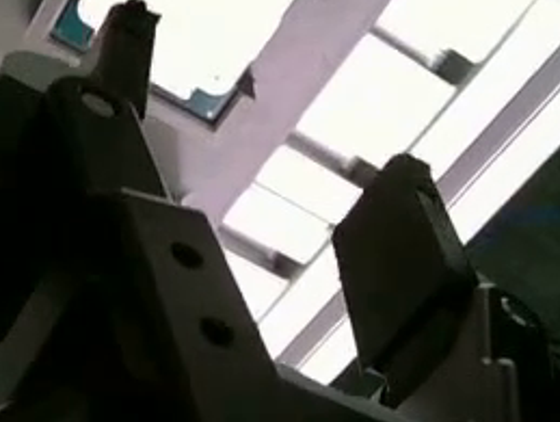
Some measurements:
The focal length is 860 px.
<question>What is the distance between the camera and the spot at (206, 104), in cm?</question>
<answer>21.6</answer>
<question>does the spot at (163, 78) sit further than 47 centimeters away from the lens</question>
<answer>No.</answer>
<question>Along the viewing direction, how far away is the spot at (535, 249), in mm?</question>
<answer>1309</answer>
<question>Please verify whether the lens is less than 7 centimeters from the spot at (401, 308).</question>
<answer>No.</answer>
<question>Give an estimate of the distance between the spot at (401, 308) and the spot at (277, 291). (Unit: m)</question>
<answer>0.142</answer>
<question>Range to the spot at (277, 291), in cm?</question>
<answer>27.2</answer>
